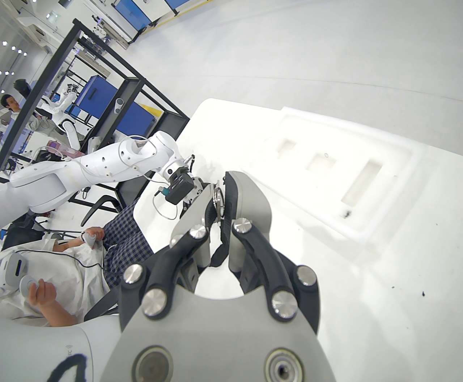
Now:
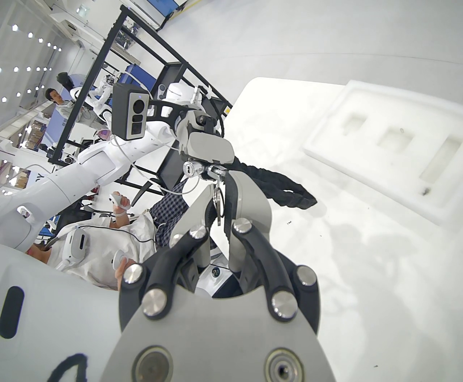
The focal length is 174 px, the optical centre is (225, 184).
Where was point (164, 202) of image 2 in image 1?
[115, 222]
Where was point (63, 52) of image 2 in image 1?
[28, 57]
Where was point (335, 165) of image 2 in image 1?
[269, 187]
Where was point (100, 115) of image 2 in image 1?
[59, 125]
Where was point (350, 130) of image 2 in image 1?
[284, 154]
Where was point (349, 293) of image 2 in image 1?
hidden
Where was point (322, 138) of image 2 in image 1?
[259, 161]
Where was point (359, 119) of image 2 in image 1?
[291, 144]
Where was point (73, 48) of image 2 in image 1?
[39, 54]
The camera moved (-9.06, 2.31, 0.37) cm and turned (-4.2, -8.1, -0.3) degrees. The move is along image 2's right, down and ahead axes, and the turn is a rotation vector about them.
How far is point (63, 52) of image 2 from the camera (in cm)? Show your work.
Same point in image 1: (28, 57)
Lens distortion: too large to triangulate
Depth by eye ≈ 425.4 cm
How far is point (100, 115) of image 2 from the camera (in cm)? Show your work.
Same point in image 1: (59, 125)
Lens distortion: too large to triangulate
Depth by eye ≈ 304.4 cm
